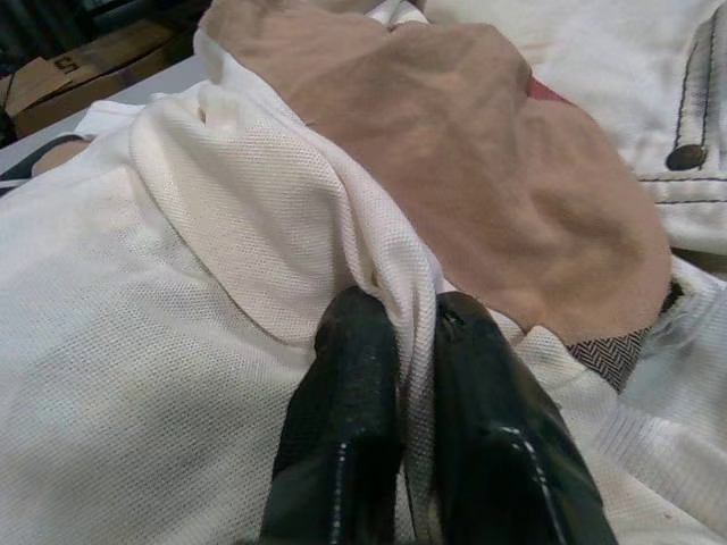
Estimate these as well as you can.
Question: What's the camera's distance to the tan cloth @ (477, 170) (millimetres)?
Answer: Around 115 mm.

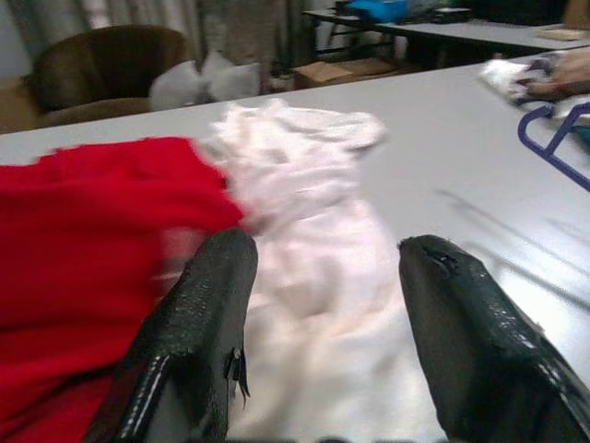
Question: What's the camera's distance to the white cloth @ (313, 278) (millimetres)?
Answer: Around 236 mm.

